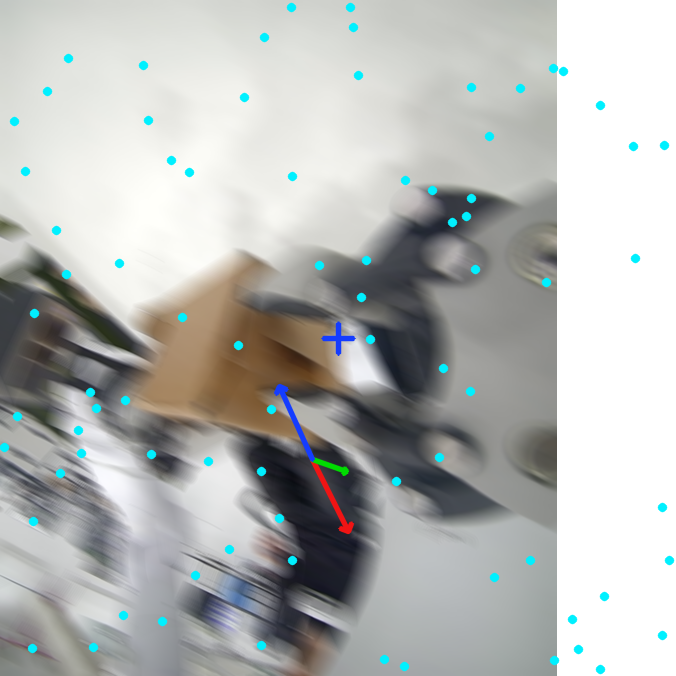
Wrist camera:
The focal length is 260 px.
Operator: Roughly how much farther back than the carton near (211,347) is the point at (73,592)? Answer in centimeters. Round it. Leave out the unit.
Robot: 338
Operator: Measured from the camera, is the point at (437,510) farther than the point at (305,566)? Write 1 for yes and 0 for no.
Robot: 0
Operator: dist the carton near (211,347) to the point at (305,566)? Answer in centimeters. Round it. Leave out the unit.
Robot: 109
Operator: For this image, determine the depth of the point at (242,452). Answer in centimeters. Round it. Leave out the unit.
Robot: 97
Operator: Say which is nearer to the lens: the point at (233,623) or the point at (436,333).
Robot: point at (436,333)
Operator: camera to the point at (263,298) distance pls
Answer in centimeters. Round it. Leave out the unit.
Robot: 11
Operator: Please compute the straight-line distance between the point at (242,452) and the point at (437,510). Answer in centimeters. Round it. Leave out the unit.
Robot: 101
